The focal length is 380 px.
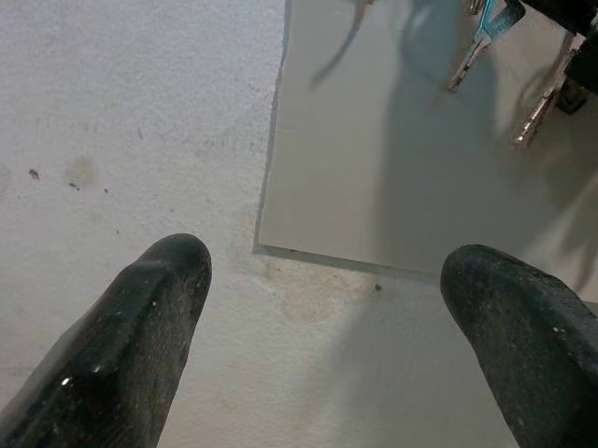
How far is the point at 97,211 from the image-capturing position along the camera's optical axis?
0.288 meters

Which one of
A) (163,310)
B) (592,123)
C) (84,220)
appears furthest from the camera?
(84,220)

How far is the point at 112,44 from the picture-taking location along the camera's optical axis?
259 mm

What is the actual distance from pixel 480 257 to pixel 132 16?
27.2 centimetres

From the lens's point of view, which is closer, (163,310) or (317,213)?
(163,310)

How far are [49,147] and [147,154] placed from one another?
79 millimetres

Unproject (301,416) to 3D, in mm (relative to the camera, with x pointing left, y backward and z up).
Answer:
(0, -303, -156)

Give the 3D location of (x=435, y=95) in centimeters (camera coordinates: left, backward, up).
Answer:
(-8.5, -23.6, 8.1)

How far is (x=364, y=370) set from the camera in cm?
28.7

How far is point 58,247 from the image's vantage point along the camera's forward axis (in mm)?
299

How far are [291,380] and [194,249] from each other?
0.238m

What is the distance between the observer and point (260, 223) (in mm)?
272

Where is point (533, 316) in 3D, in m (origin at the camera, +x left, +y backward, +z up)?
(-0.043, -0.069, -0.017)

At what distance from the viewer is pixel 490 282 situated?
0.082 m

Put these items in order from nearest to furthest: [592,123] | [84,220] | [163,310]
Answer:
[163,310]
[592,123]
[84,220]

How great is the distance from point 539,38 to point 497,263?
0.209 m

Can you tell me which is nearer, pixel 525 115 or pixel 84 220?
pixel 525 115

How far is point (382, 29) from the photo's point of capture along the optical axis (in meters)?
0.233

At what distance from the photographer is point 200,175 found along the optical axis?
27.0 cm

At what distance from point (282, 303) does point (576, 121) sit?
0.227 m

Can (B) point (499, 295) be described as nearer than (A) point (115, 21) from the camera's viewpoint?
Yes

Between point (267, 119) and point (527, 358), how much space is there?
8.62 inches

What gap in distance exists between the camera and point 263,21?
9.58 inches
